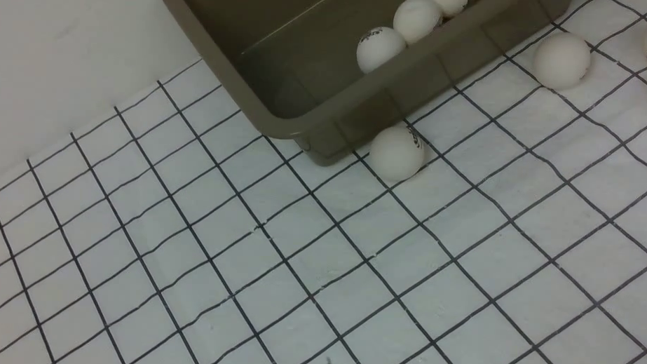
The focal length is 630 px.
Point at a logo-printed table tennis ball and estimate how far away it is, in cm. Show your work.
Pixel: (381, 44)
Opposite edges: (357, 60), (397, 33)
Span in the image = sqrt((397 - 357)^2 + (60 - 33)^2) = 48 px
Physical span ≈ 3.9 cm
Depth = focal length * physical span / span in the image = 630 * 3.9 / 48 = 51.2 cm
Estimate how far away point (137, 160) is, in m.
0.561
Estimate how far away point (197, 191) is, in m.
0.526
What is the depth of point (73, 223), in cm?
54.6
